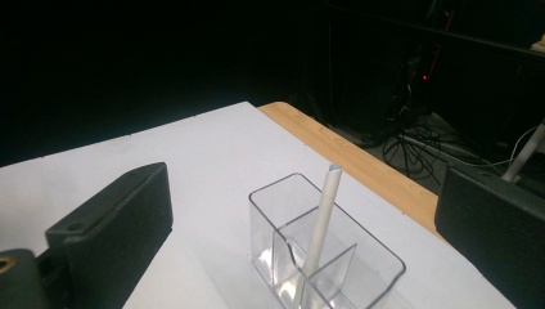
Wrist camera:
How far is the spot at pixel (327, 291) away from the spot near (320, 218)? About 80 mm, straight-line.
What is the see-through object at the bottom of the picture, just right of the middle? It is a clear plastic container divided into compartments.
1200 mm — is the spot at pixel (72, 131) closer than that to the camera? yes
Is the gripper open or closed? The gripper is open, with its two jaws wide apart.
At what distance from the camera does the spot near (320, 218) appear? The spot near (320, 218) sits about 233 mm away.
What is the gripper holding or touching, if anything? Nothing
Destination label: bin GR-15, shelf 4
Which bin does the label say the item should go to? The label says it should go to bin GR-15.
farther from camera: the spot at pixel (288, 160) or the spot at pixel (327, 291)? The spot at pixel (288, 160) lies farther out.
